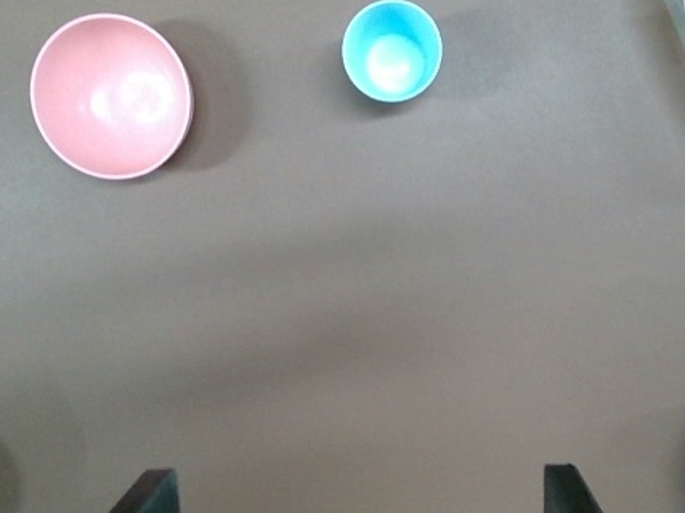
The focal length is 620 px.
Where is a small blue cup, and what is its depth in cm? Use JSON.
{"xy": [392, 52], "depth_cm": 54.8}
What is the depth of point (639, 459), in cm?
61.3
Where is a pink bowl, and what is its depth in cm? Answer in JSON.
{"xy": [109, 85], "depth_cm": 54.5}
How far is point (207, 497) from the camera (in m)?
0.63
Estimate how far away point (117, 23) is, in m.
0.52
